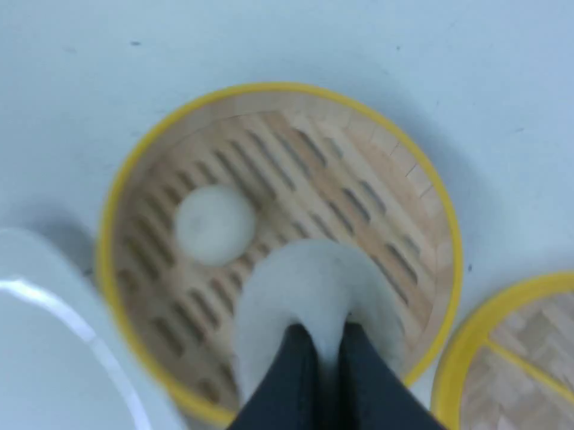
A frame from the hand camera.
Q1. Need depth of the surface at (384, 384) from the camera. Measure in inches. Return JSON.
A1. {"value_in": 3.4}

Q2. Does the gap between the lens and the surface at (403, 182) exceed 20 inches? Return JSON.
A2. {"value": false}

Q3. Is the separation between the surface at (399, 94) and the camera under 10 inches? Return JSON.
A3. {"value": false}

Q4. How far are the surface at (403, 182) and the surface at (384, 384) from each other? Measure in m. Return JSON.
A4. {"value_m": 0.275}

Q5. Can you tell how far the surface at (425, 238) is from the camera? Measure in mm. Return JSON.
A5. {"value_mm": 348}

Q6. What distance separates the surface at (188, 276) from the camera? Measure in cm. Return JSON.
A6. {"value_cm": 33.6}

